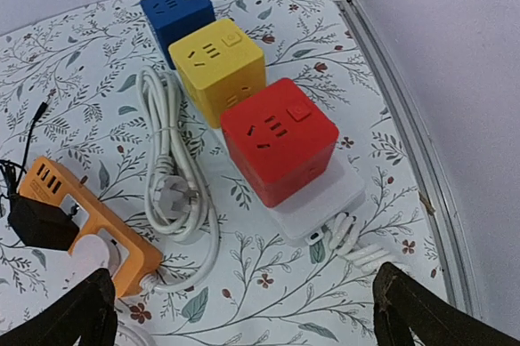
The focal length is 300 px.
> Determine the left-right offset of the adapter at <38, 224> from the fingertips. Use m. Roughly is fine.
About 0.15 m left.
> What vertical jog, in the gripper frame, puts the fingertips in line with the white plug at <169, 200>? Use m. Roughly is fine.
Shift 0.06 m down.
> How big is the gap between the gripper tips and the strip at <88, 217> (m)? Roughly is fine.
Around 0.18 m to the strip at <88, 217>.
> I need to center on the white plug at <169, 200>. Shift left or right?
left
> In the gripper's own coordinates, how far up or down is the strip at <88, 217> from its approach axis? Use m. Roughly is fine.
Move the gripper 0.07 m down.
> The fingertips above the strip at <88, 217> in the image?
No.
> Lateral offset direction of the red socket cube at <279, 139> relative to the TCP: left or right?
Right, I think.
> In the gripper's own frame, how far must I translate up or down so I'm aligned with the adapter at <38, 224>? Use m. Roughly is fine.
Go 0.05 m down.
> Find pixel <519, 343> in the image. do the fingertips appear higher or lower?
The fingertips are higher in the image.
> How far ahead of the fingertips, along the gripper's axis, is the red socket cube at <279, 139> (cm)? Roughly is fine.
10 cm from the fingertips.
